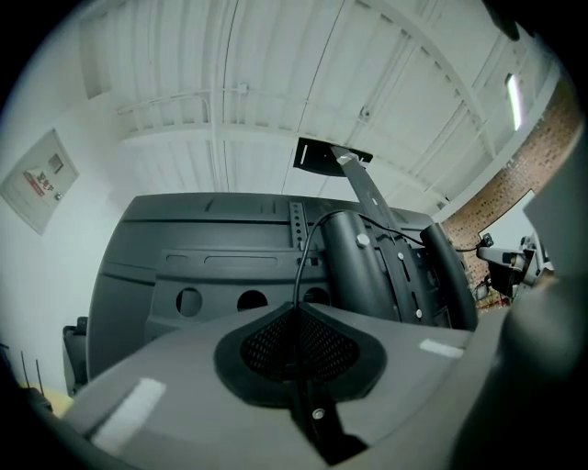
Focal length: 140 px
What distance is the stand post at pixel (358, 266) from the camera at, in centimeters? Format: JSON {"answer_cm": 11.8}
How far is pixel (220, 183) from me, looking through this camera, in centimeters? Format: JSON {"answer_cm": 161.1}
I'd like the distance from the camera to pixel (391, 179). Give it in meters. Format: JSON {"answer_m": 1.754}
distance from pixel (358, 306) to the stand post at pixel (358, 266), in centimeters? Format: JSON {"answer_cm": 3.5}
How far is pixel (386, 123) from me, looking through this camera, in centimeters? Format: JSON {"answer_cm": 110.4}
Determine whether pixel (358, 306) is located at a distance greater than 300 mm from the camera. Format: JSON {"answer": false}
